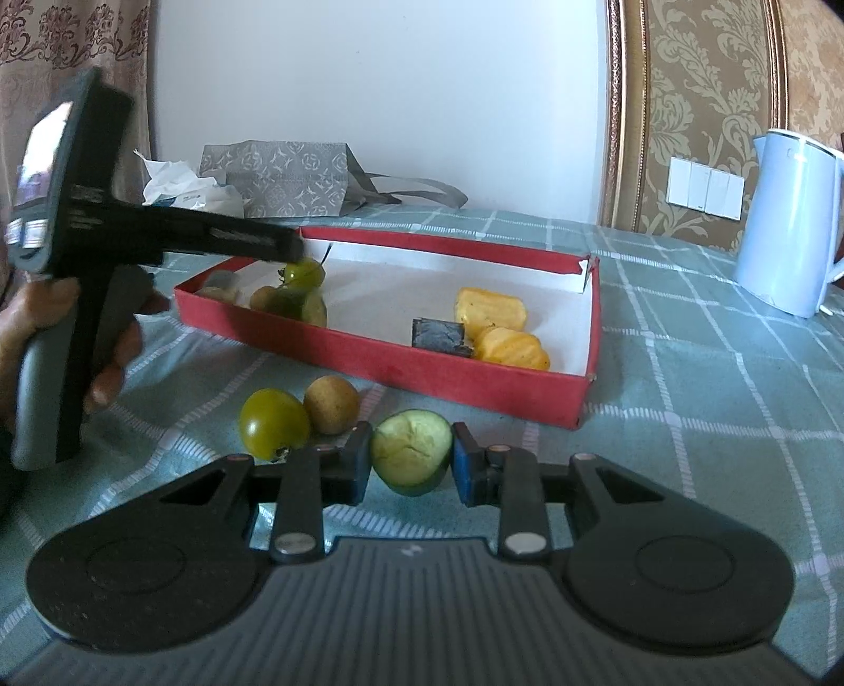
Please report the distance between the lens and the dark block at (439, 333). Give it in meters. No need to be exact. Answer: 0.22 m
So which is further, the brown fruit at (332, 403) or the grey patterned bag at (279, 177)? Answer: the grey patterned bag
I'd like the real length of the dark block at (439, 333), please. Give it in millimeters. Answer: 30 mm
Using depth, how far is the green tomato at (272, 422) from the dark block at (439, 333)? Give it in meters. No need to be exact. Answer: 0.10 m
